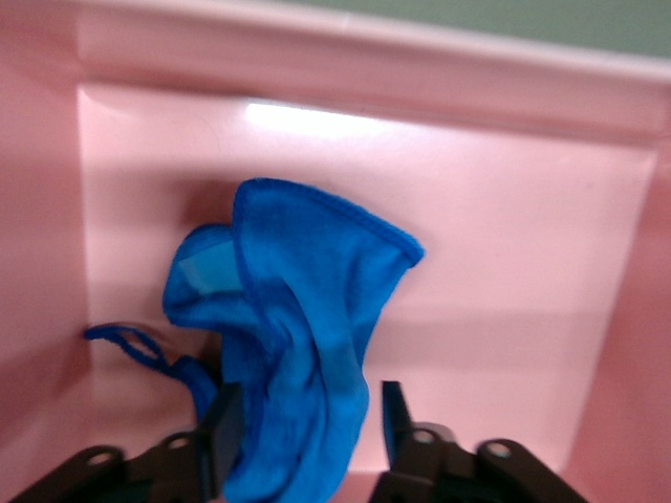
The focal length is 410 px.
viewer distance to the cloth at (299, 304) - 19 cm.
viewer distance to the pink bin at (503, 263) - 23 cm.
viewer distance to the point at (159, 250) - 21 cm.
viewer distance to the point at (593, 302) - 24 cm.
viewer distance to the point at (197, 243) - 20 cm.
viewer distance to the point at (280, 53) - 13 cm.
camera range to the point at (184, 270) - 20 cm.
